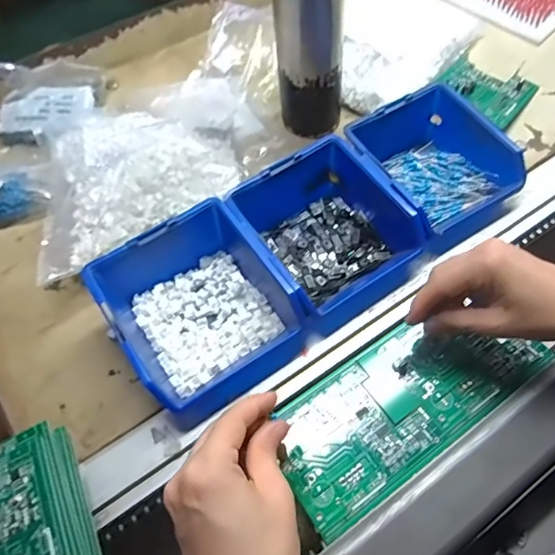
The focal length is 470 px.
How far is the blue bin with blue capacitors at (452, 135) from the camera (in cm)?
43.6
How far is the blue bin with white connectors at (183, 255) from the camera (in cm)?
36.6
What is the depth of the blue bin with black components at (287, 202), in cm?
40.0
